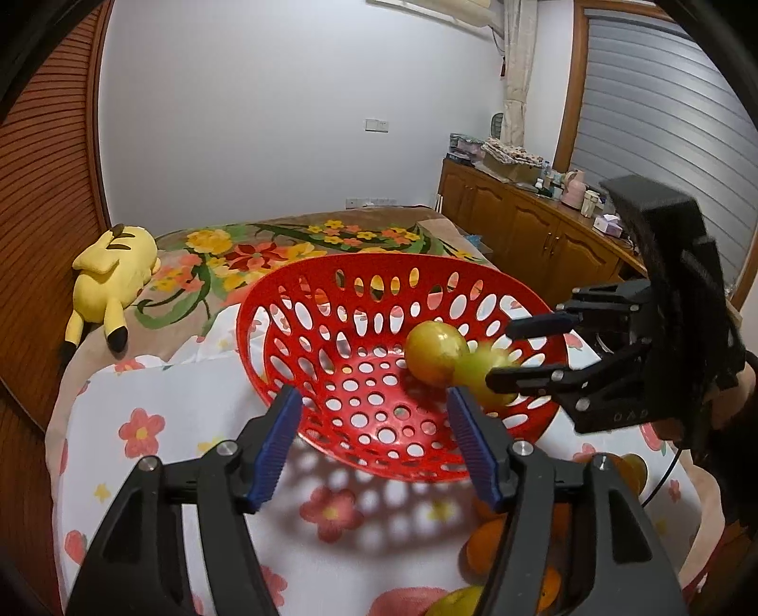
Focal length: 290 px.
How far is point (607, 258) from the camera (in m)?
1.005
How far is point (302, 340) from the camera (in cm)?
25.0
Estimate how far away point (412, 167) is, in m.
1.977
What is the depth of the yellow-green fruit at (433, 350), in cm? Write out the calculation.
Actual size ≈ 5.6 cm
Opposite edges: (417, 378), (449, 324)
Size in pixels = sqrt((449 - 417)^2 + (378 - 324)^2) = 63 px
Distance from the camera = focal length * actual size / size in pixels = 290 * 5.6 / 63 = 25.8 cm
